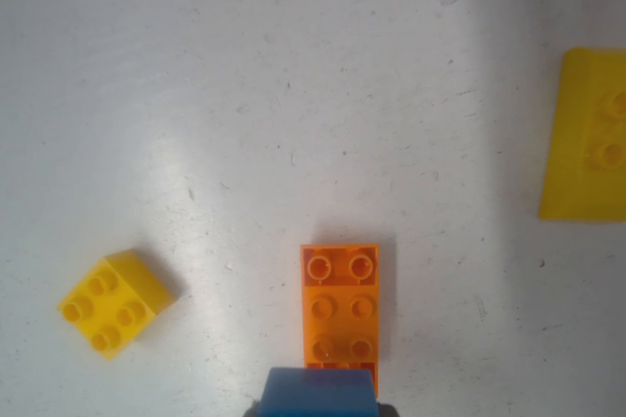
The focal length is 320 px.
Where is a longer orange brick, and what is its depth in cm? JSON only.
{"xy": [340, 308], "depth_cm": 12.7}
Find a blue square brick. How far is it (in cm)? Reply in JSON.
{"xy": [318, 407], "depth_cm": 8.1}
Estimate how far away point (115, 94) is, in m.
0.138
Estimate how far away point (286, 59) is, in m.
0.133
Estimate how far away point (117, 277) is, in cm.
13.2
